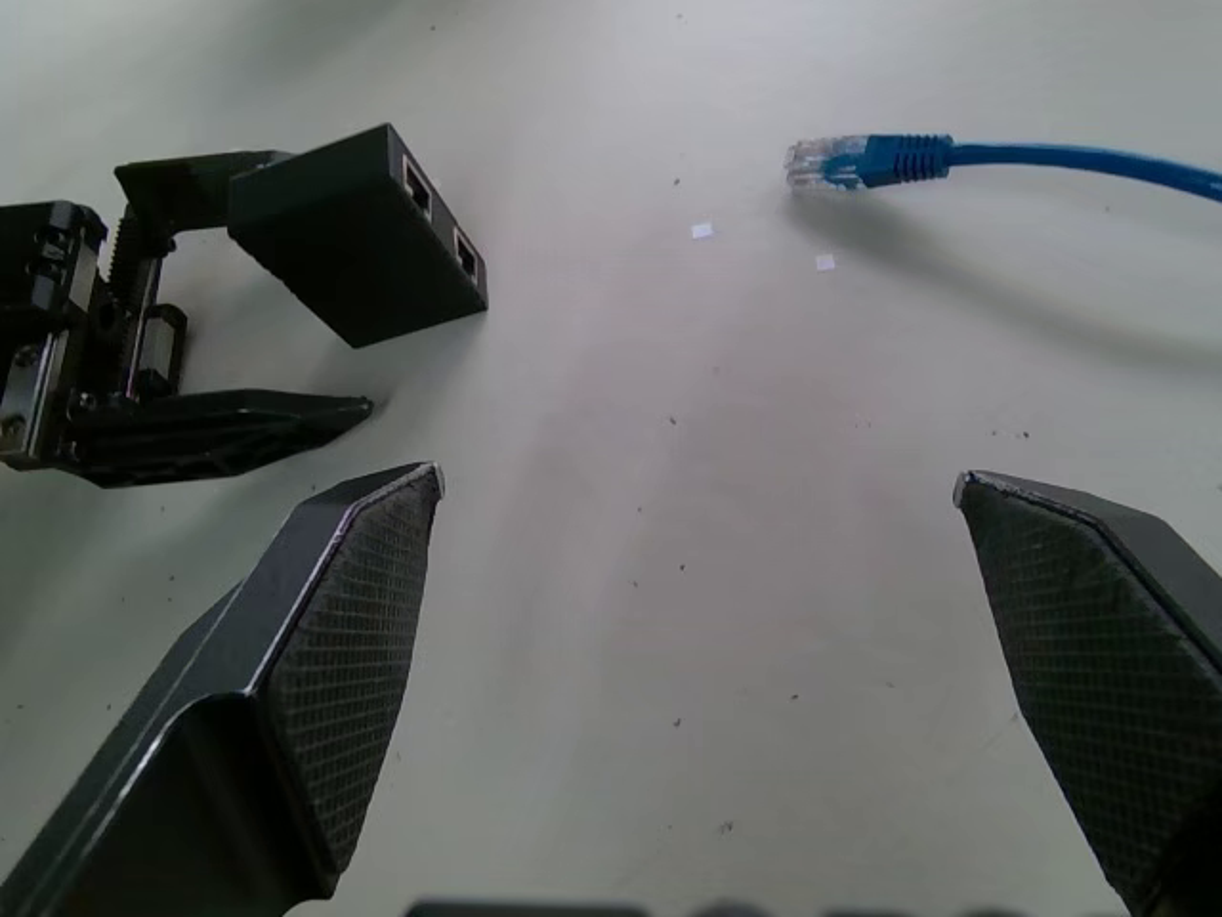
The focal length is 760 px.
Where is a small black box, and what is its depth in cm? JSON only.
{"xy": [346, 218], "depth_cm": 17.9}
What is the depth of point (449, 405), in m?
0.201
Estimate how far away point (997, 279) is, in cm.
17.3
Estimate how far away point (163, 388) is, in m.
0.219
